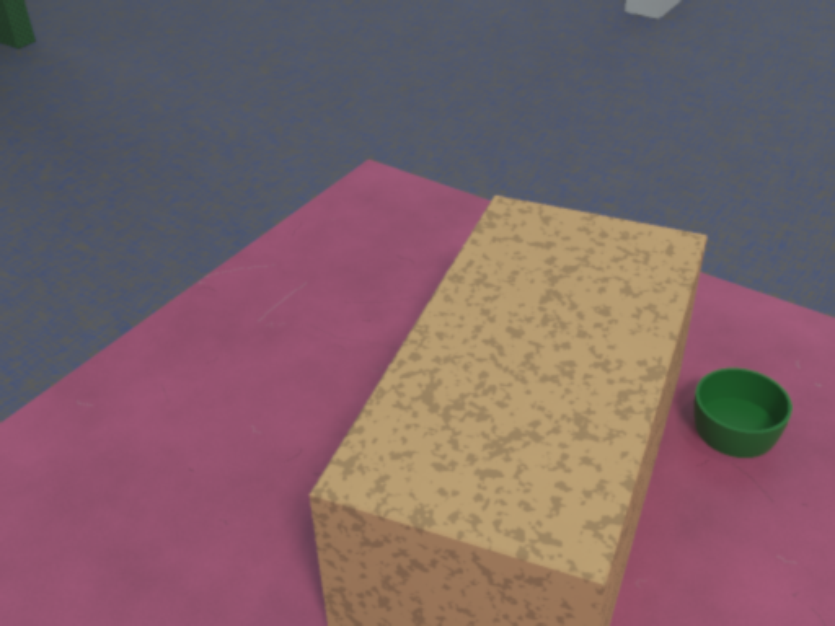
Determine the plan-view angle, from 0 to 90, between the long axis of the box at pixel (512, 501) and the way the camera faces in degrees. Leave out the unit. 23
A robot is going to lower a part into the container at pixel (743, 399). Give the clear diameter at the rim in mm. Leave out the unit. 32
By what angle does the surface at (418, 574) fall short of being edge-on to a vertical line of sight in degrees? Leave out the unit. 0
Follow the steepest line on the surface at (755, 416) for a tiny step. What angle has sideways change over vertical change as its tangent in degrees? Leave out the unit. 89
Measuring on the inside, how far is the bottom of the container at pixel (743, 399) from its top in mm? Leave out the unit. 13
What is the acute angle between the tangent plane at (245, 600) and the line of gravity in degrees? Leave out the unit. 90
